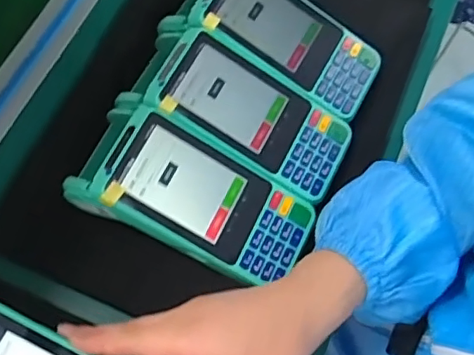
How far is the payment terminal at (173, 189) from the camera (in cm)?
38.9
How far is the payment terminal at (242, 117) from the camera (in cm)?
42.4
